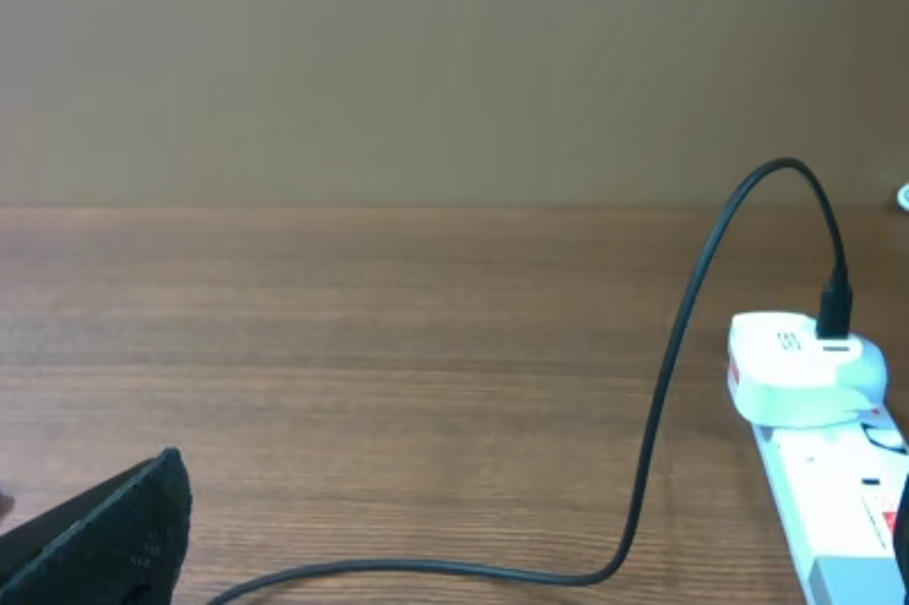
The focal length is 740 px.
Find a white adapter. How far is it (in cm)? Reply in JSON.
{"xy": [805, 379], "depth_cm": 33.0}
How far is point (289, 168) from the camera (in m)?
0.624
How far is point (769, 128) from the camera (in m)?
0.606
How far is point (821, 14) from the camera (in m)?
0.568
